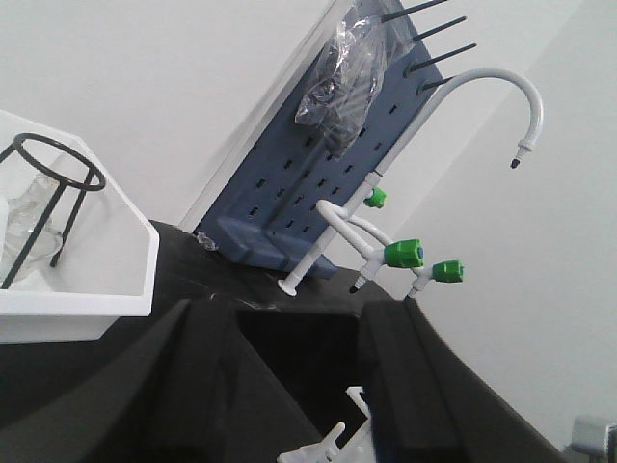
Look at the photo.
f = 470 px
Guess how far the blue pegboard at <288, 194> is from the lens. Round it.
Maybe 37 in.
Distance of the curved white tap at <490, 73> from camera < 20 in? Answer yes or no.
no
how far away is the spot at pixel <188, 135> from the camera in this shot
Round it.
28 in, roughly.
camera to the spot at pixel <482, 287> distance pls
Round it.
54 in, roughly.
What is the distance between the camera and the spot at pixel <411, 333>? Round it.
Roughly 4 in.
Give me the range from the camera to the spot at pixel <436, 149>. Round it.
Somewhere near 53 in.
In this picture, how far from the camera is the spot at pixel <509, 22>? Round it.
46 in from the camera.
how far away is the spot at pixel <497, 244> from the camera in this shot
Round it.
That's 54 in.
